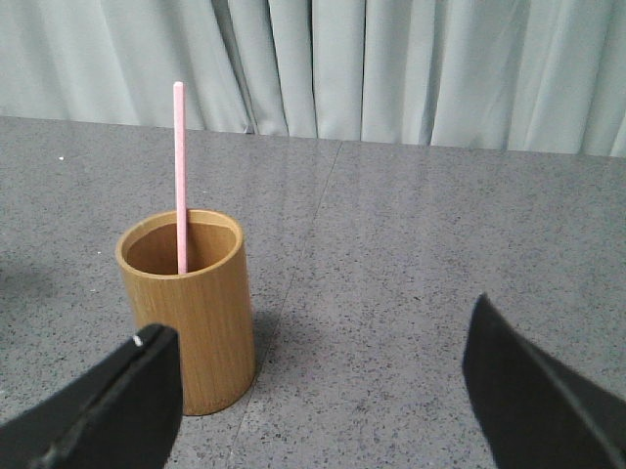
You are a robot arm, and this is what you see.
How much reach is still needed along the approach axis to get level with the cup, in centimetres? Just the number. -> 17
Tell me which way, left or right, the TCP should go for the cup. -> left
